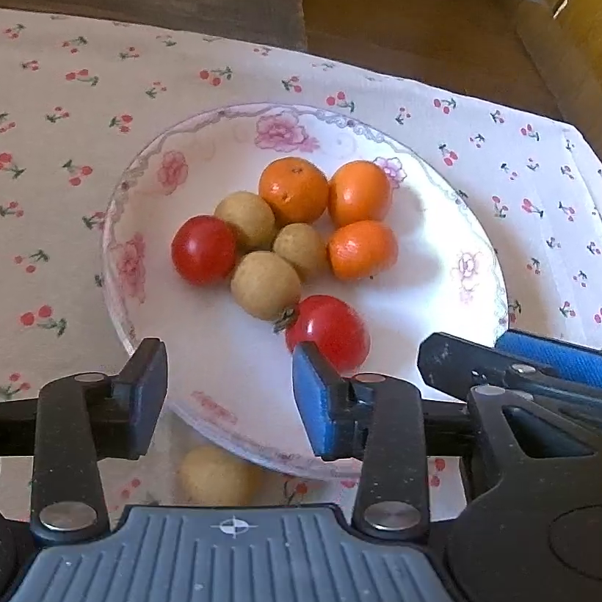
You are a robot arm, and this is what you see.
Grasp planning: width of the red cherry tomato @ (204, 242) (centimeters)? I'd estimate 2.6 cm.
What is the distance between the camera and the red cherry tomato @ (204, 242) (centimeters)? Roughly 22.2 cm.
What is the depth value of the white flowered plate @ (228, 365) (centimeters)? About 21.7 cm.
